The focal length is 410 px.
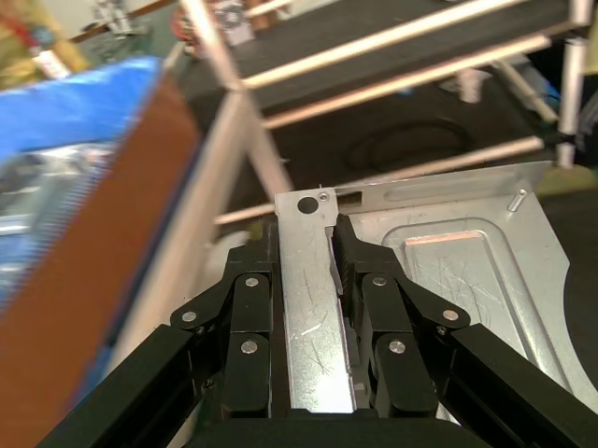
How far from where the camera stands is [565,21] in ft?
2.682

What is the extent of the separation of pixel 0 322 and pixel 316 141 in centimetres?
138.2

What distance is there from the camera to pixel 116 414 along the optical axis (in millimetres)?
76

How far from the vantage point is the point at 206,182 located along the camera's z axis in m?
0.396

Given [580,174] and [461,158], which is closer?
[580,174]

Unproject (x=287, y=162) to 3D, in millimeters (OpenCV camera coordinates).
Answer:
(-43, -218, 1454)

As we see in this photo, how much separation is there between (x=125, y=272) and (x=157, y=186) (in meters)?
0.077

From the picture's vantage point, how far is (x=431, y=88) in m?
1.491

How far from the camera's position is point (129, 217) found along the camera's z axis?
0.263m

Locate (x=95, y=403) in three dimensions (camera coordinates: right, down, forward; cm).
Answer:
(-4.0, 3.6, 7.8)

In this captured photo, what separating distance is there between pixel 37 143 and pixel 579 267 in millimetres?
593

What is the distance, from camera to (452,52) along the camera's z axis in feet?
2.828

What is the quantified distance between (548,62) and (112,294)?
3.461ft

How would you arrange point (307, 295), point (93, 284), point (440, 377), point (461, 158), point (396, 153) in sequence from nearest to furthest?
point (440, 377) < point (307, 295) < point (93, 284) < point (461, 158) < point (396, 153)

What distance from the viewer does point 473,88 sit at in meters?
1.328

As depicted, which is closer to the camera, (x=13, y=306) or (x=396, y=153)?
(x=13, y=306)

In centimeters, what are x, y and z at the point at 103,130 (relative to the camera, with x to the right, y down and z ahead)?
(-20.2, -9.7, 41.1)

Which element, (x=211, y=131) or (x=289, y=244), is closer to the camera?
(x=289, y=244)

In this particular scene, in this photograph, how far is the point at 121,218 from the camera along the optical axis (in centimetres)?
25.3

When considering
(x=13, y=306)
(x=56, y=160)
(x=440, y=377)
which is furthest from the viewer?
(x=56, y=160)

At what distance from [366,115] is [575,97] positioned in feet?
2.239

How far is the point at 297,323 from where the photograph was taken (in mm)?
138

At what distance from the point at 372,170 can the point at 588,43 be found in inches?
23.12
